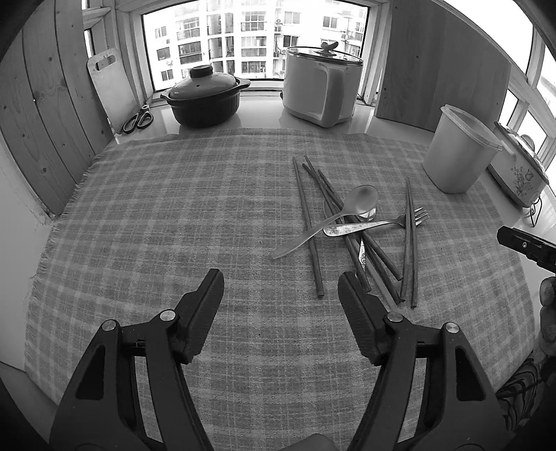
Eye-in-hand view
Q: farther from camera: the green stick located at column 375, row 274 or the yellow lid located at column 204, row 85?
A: The yellow lid
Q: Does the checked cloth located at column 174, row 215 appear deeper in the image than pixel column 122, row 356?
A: Yes
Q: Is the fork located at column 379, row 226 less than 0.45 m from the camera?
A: Yes
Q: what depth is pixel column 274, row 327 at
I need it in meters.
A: 0.188 m
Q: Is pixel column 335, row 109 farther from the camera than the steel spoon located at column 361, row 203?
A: Yes
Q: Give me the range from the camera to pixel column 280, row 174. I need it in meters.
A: 0.314 m
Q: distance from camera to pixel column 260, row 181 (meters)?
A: 0.303 m
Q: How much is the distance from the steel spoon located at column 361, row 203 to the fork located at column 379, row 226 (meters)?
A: 0.041 m
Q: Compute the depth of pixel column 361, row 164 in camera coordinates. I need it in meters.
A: 0.342 m
